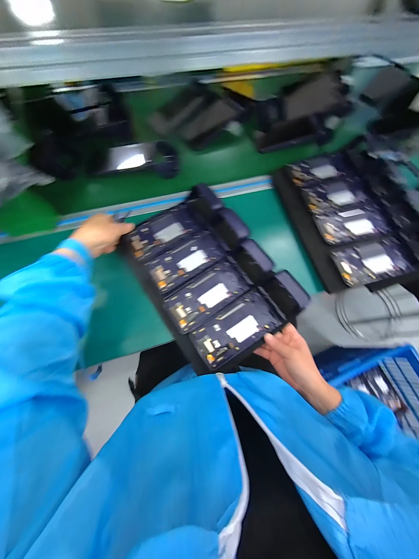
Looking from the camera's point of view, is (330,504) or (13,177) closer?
(330,504)

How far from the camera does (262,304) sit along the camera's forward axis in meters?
0.378

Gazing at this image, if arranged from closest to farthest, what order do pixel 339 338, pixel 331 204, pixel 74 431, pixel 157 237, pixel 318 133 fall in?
pixel 74 431, pixel 157 237, pixel 331 204, pixel 318 133, pixel 339 338

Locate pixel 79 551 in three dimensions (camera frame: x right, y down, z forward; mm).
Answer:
(-78, 163, 115)

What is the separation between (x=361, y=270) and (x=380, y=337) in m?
1.259

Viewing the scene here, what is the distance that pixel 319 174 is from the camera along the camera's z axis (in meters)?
0.485

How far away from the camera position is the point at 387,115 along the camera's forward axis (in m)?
0.712

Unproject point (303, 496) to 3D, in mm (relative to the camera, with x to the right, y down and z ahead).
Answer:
(72, 167, 147)

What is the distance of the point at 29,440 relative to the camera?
0.535ft

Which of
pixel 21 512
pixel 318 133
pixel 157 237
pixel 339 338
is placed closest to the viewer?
pixel 21 512

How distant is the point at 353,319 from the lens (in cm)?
130.9

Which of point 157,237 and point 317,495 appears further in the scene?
point 157,237

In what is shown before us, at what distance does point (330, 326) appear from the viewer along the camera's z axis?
128.7 centimetres

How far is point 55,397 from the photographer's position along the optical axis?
209 mm

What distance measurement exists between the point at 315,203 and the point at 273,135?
28.6cm

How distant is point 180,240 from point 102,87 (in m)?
0.518

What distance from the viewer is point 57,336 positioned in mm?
244

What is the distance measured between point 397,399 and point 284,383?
0.953m

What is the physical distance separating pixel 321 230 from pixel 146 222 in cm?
39.2

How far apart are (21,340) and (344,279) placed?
1.739ft

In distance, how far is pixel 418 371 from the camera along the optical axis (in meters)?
0.784

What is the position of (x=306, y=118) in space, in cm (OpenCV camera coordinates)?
(27.3, -45.1, 53.7)

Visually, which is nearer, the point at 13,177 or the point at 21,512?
the point at 21,512
